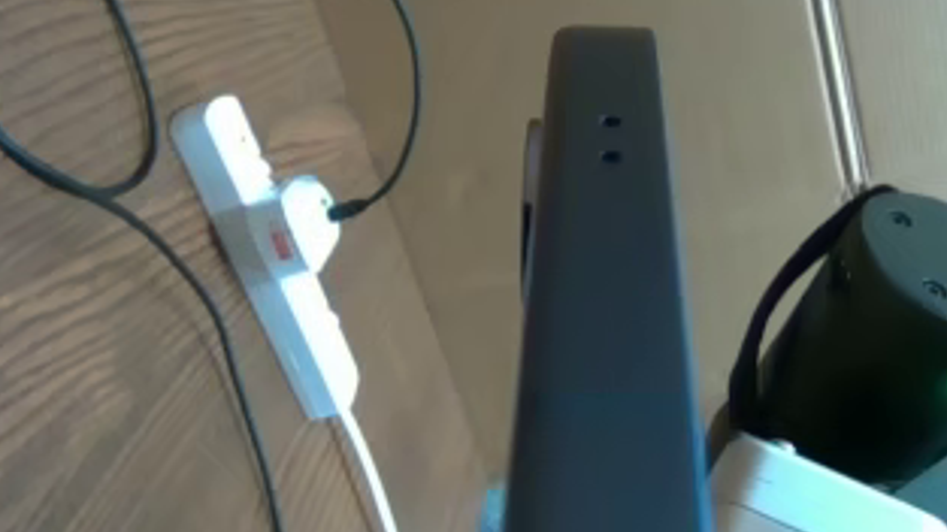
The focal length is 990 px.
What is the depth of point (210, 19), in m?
0.657
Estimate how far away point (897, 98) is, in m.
0.912
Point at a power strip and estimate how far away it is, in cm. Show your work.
Pixel: (276, 231)
Opposite edges: (219, 98), (356, 394)
Size in the image = sqrt((356 - 219)^2 + (394 - 98)^2) = 326 px
Physical size: about 20.4 cm
Depth = focal length * physical size / size in the image = 990 * 20.4 / 326 = 62.0 cm
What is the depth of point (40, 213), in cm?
41.6
